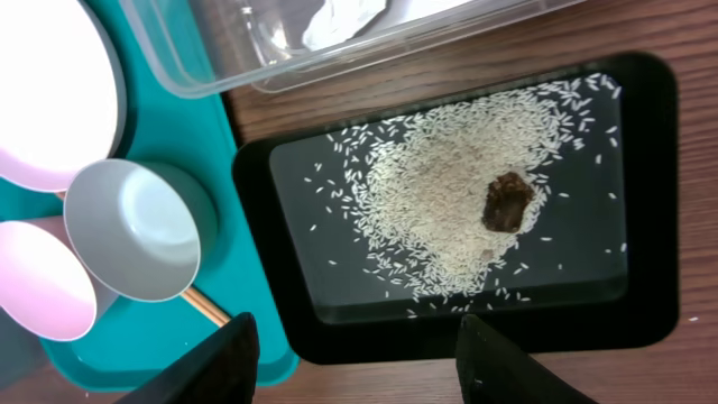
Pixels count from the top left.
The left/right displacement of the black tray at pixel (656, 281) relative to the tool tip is two hundred two millimetres to the right.
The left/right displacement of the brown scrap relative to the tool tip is one hundred five millimetres to the right.
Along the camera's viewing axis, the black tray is two hundred forty-three millimetres out.
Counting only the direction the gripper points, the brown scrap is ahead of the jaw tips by one hundred fifty-nine millimetres.
